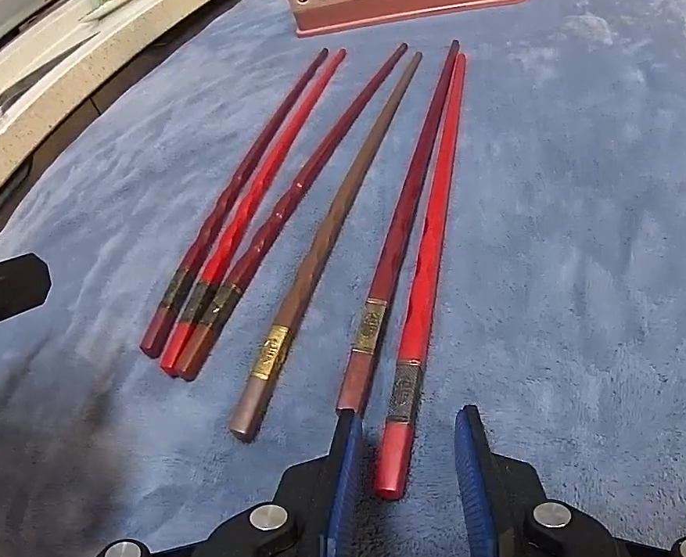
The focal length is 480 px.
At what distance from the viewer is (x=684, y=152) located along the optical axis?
0.160 m

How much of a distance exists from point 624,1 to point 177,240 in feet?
1.107

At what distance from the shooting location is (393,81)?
0.259 metres

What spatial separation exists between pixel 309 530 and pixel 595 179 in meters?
0.160

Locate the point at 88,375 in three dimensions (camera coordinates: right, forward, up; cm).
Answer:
(-11.3, 19.0, -4.0)

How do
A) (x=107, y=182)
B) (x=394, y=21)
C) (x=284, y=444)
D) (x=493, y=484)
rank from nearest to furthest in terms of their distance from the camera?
(x=493, y=484) < (x=284, y=444) < (x=107, y=182) < (x=394, y=21)

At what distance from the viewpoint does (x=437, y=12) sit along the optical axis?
12.51 inches

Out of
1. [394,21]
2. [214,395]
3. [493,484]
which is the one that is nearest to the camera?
[493,484]

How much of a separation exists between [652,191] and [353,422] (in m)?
0.138

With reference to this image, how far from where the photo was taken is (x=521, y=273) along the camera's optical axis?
0.151m

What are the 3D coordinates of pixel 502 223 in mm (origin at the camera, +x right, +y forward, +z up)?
(57, 167, 20)

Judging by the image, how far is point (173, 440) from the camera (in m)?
0.154

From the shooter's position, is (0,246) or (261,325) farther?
(0,246)

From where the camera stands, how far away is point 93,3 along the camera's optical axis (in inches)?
36.85

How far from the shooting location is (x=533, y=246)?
156mm

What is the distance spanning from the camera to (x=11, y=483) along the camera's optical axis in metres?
0.167

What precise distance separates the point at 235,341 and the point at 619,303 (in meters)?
0.131

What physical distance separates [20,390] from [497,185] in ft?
0.799

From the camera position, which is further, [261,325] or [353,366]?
[261,325]

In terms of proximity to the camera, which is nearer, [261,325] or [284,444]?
[284,444]

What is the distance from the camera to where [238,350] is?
16.9cm

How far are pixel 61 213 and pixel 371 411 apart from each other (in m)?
0.284

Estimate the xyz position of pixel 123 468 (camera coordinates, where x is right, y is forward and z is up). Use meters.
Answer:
(-0.081, 0.153, -0.066)
